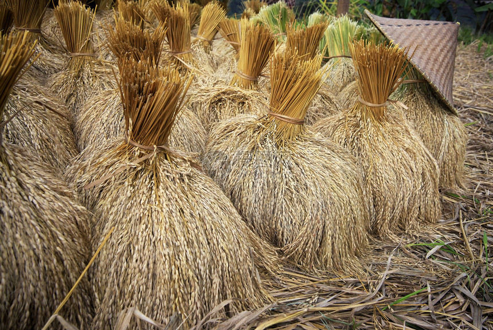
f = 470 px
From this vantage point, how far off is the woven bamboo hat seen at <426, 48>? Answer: Looks like 47 in.
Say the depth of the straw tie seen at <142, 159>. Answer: Its depth is about 31 in.
